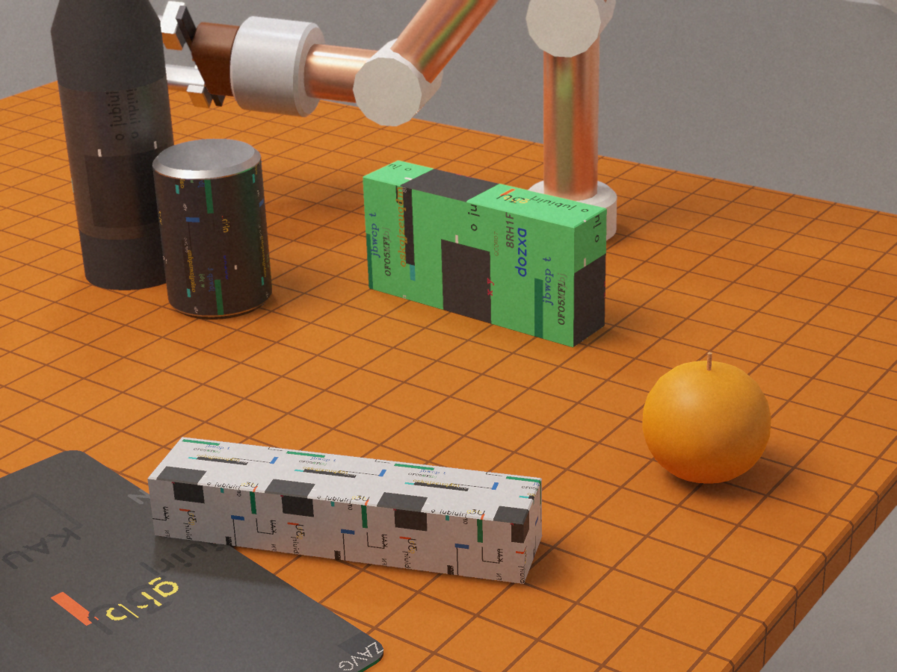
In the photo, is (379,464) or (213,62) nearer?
(379,464)

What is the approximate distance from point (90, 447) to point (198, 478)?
0.14 m

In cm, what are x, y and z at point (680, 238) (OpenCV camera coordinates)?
(17.8, -7.5, 120.0)

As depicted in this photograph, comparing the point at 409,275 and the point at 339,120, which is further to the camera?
the point at 339,120

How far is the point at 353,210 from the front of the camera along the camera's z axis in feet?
4.18

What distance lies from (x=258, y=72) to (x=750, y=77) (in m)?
3.37

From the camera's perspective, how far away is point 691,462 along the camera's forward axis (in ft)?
2.79

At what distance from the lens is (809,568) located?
2.632 ft

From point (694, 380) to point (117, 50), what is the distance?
471 millimetres

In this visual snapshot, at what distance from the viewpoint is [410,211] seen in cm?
107.8

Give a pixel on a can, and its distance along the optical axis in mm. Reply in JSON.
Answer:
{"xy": [213, 228], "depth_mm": 1058}

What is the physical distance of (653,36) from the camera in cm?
478.4

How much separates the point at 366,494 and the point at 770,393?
29.9 cm

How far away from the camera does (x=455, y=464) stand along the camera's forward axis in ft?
2.97

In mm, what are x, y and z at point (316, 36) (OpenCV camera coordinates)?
(-103, -233, 1216)

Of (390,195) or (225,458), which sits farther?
(390,195)

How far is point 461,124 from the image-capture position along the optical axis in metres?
4.07

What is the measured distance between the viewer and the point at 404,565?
80.7 centimetres
